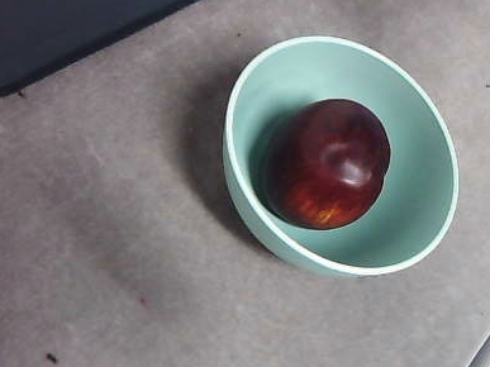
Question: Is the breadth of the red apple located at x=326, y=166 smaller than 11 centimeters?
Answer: yes

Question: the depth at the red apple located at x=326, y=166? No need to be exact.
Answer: 27 centimeters

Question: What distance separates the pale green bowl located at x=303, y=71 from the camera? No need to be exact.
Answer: 30 centimeters

